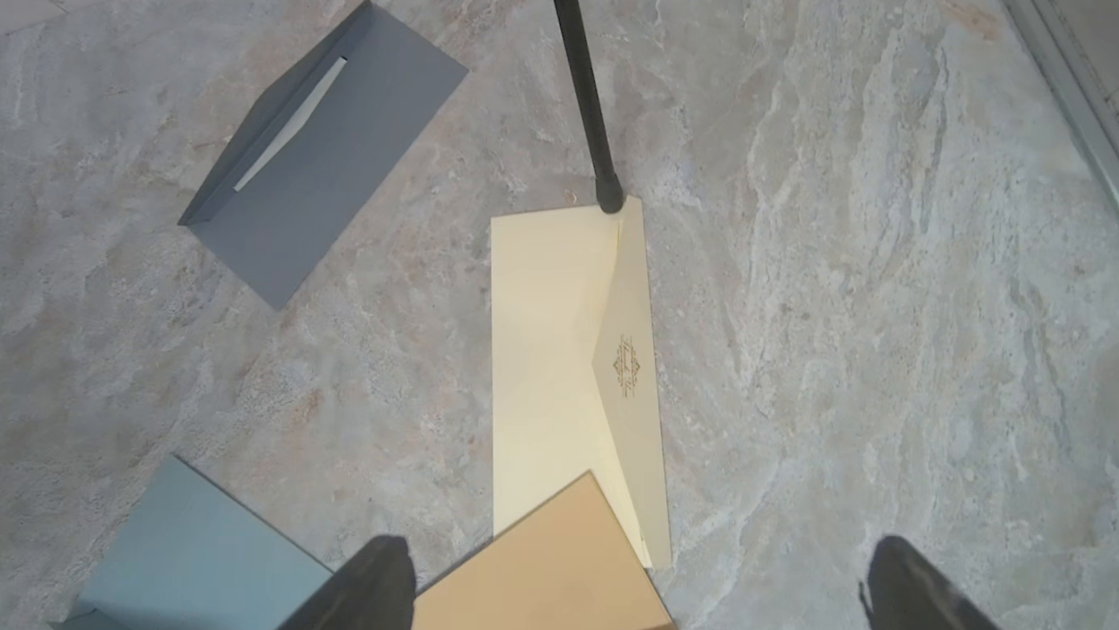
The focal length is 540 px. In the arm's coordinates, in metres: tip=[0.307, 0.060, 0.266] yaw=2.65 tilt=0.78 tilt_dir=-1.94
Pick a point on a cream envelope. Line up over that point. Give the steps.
Cream envelope: at (573, 359)
Where the gripper would land: (687, 470)
Gap right in the picture ≈ -0.076 m
Gap up in the picture ≈ 0.065 m
Picture right, in the arm's axes = (cos(yaw), sin(yaw)) = (cos(2.65), sin(2.65)) = (-0.882, 0.472)
Picture up, in the arm's axes = (-sin(yaw), cos(yaw)) = (-0.472, -0.882)
Move = gap right * picture right + gap up * picture up = -0.076 * (-0.882, 0.472) + 0.065 * (-0.472, -0.882) = (0.036, -0.093) m
Target = tip + move = (0.307, 0.060) + (0.036, -0.093) = (0.343, -0.033) m
Length of the move = sqrt(0.036^2 + (-0.093)^2) = 0.100 m
Already lined up (within 0.02 m)? 0.100 >= 0.02, so no
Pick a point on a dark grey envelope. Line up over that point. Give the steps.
Dark grey envelope: at (273, 225)
Where the gripper would land: (687, 470)
Gap right in the picture ≈ -0.315 m
Gap up in the picture ≈ 0.163 m
Picture right, in the arm's axes = (cos(yaw), sin(yaw)) = (cos(2.65), sin(2.65)) = (-0.882, 0.472)
Picture up, in the arm's axes = (-sin(yaw), cos(yaw)) = (-0.472, -0.882)
Move = gap right * picture right + gap up * picture up = -0.315 * (-0.882, 0.472) + 0.163 * (-0.472, -0.882) = (0.201, -0.292) m
Target = tip + move = (0.307, 0.060) + (0.201, -0.292) = (0.508, -0.232) m
Length of the move = sqrt(0.201^2 + (-0.292)^2) = 0.354 m
Already lined up (within 0.02 m)? 0.354 >= 0.02, so no
